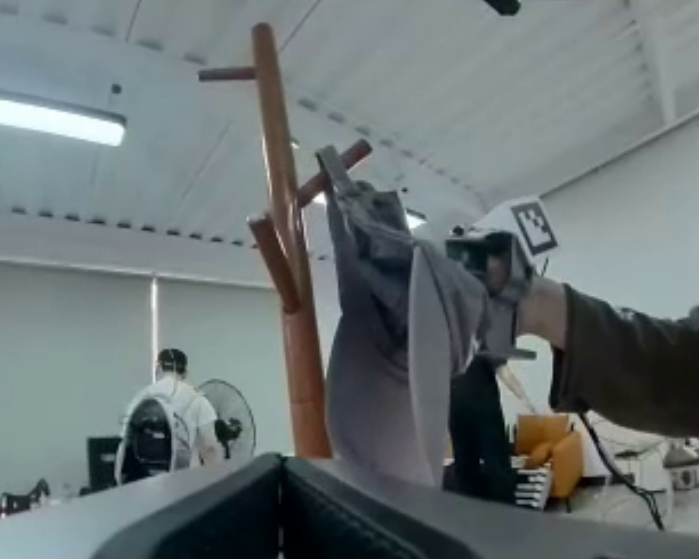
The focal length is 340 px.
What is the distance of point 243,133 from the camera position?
2.12 m

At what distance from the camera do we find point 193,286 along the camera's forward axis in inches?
131.96

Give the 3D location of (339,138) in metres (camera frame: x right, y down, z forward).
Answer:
(-0.048, -0.972, 2.294)

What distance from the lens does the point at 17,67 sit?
1.09 meters

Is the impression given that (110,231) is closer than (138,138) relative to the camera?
No

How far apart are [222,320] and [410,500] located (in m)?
3.68

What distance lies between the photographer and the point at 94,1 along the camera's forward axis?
1.02 meters

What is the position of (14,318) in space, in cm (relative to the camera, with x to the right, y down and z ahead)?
(-285.7, 32.6, 209.8)

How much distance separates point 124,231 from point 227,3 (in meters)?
2.40

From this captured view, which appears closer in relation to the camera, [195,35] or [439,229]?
[195,35]

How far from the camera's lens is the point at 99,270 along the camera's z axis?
269.3cm

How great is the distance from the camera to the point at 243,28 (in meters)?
1.43

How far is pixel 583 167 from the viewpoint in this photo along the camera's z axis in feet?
9.89

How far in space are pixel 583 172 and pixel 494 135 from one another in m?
1.09

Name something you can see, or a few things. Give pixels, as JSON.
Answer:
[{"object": "garment", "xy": [396, 352]}]

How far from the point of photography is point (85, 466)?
85.00 inches

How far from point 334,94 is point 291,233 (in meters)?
2.01

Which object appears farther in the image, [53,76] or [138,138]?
[138,138]
